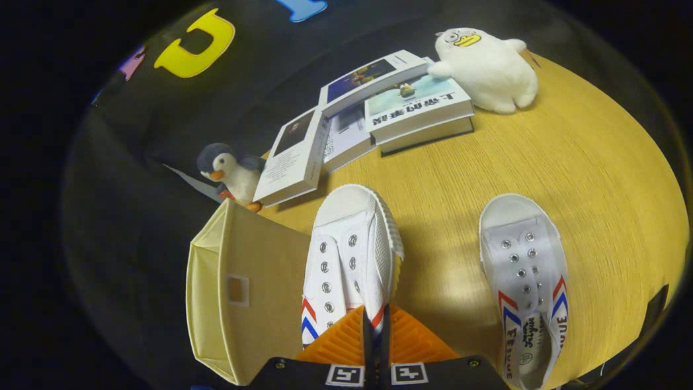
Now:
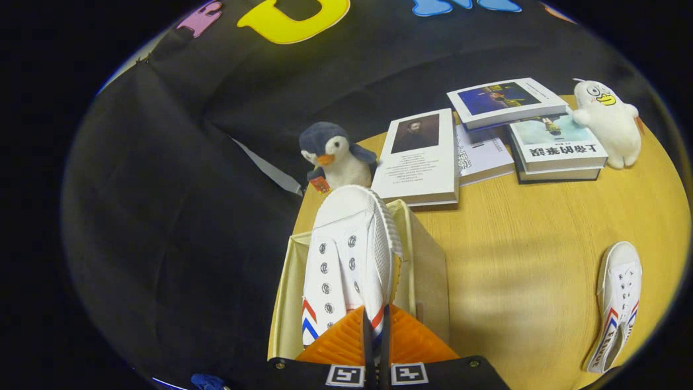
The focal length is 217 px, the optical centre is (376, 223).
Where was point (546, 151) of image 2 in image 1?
[390, 115]
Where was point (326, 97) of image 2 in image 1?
[232, 115]
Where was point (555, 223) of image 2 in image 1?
[418, 189]
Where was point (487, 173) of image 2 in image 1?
[348, 154]
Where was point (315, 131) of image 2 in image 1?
[205, 153]
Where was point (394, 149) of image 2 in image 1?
[276, 152]
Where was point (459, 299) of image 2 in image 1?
hidden
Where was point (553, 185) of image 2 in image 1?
[418, 149]
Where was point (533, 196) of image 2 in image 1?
[395, 166]
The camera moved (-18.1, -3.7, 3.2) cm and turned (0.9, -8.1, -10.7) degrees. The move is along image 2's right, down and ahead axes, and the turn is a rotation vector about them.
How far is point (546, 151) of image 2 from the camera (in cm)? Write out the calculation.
Same point in image 1: (390, 115)
Lens distortion: too large to triangulate
Estimated depth ≈ 25.7 cm
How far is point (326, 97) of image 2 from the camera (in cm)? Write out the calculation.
Same point in image 1: (232, 115)
Lens distortion: too large to triangulate
Estimated depth ≈ 60.6 cm
